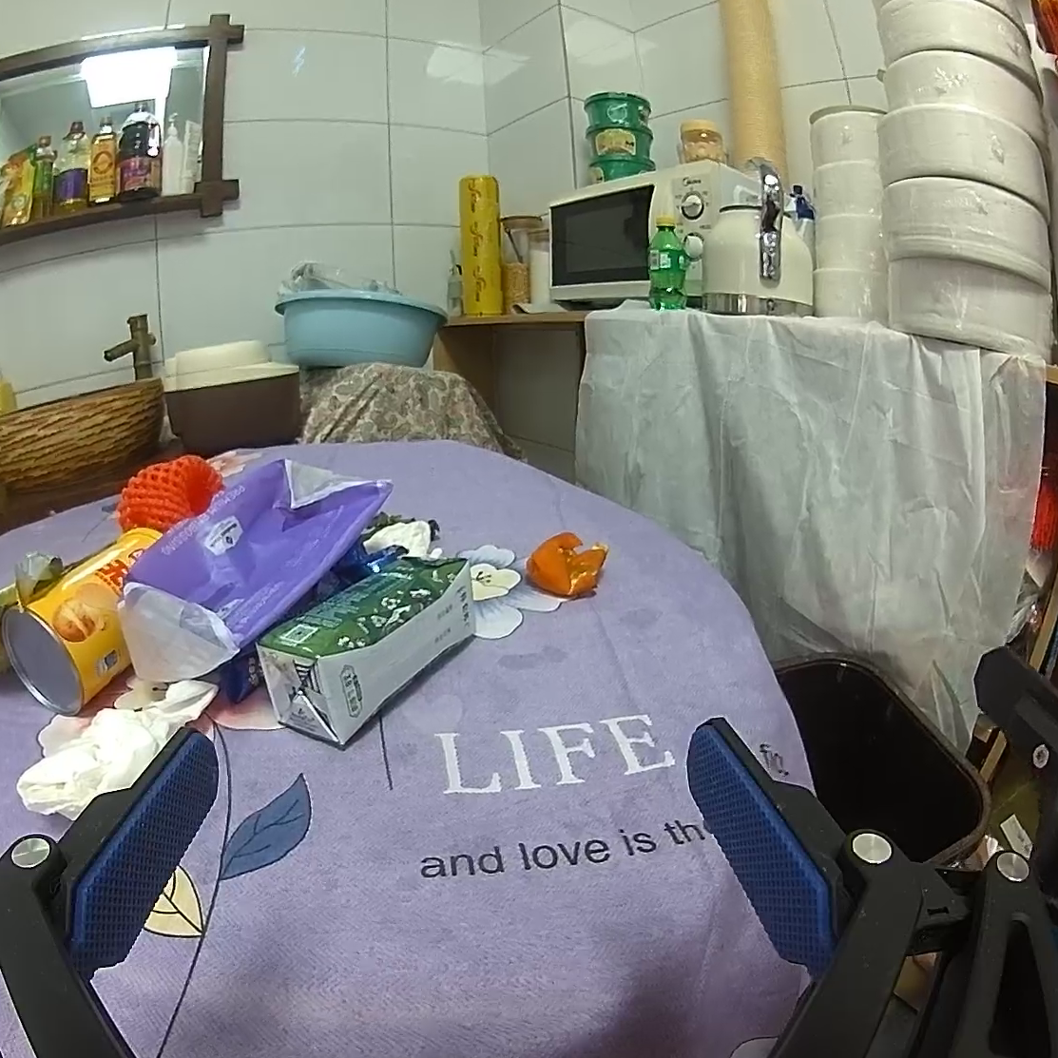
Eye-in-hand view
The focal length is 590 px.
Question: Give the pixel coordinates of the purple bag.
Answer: (262, 543)

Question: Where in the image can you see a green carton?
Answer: (367, 647)

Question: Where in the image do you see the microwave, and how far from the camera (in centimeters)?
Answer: (633, 239), 90 cm

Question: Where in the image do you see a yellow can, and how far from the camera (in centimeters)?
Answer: (77, 633), 25 cm

